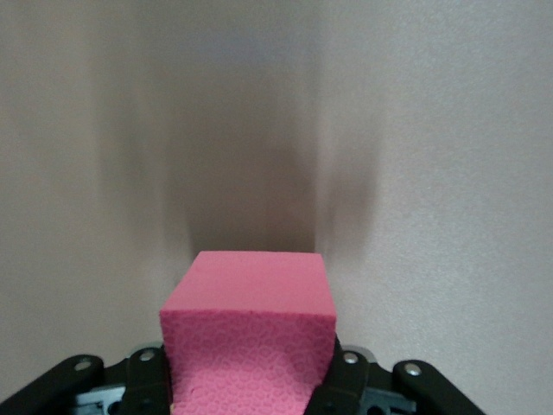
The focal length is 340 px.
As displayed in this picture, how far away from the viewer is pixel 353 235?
0.559 feet

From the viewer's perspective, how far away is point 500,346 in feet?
0.559

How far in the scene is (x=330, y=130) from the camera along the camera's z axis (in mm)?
160

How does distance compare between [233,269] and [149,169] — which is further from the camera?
[149,169]

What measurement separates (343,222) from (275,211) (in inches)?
1.39

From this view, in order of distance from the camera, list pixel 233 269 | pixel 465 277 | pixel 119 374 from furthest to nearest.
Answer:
pixel 465 277 → pixel 233 269 → pixel 119 374

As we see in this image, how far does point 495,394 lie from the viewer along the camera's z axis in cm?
17.8

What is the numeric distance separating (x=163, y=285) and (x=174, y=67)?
0.122m

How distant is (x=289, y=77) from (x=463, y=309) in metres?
0.145

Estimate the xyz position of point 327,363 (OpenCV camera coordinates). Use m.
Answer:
(0.017, 0.053, 0.116)

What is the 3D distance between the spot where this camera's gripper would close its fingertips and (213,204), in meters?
0.072

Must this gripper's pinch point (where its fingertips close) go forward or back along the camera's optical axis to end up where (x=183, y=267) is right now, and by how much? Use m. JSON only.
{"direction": "forward", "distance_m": 0.029}

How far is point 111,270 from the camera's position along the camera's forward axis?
0.202 m

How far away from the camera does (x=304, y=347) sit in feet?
0.375

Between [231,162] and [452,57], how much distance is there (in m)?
0.112

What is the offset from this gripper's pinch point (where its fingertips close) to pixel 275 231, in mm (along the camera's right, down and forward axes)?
(8, -52, 13)

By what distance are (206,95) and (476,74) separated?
4.88 inches

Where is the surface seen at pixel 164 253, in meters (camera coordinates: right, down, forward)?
(-0.066, 0.025, 0.193)

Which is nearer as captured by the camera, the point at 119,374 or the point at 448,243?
the point at 119,374

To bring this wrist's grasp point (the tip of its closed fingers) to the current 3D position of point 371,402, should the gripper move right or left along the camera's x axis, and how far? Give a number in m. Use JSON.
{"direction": "right", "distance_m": 0.039}

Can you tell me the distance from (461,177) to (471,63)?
0.162ft

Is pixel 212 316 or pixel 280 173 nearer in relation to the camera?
pixel 212 316

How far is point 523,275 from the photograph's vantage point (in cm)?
16.0

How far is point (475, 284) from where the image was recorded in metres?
0.165

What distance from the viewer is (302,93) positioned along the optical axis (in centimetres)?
15.8

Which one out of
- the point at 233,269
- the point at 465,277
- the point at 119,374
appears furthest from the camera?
the point at 465,277

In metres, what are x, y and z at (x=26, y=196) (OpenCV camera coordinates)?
(-0.152, -0.009, 0.200)
